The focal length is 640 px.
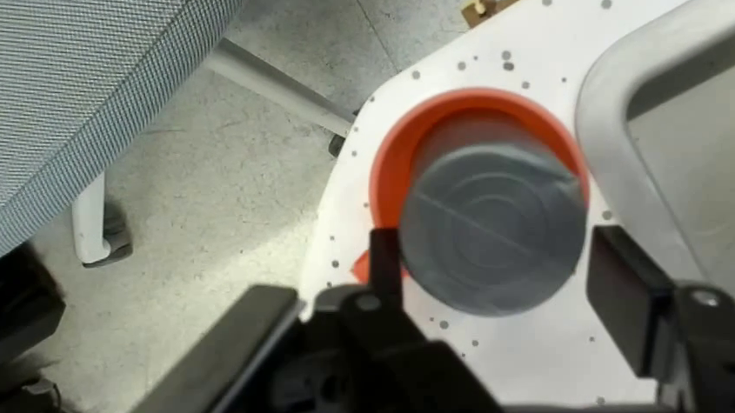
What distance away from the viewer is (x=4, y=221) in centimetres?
37.9

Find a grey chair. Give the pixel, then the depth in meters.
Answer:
(40, 37), 0.339 meters

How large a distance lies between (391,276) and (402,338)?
0.098 feet

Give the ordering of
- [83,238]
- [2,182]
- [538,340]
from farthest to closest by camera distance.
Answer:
[83,238]
[2,182]
[538,340]

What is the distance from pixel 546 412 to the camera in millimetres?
96

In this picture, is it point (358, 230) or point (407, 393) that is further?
point (358, 230)

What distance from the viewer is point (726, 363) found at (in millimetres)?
96

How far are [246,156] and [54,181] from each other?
441mm

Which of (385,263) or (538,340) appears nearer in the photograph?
(385,263)

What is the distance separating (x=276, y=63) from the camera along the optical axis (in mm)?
782

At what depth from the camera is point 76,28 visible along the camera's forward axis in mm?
335

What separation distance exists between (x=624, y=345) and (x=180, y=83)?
0.961 feet

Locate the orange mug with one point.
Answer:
(389,172)

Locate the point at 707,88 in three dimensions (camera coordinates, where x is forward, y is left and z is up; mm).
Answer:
(248, -136, 47)

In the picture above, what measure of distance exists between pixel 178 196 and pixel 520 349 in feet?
2.271

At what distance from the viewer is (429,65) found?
0.206 m

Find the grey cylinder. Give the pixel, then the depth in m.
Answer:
[494,186], 0.137 m

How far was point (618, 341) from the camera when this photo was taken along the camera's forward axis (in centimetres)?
14.7

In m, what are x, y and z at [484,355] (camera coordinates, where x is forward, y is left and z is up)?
(0.219, -0.041, -0.051)

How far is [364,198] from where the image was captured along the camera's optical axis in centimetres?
21.9
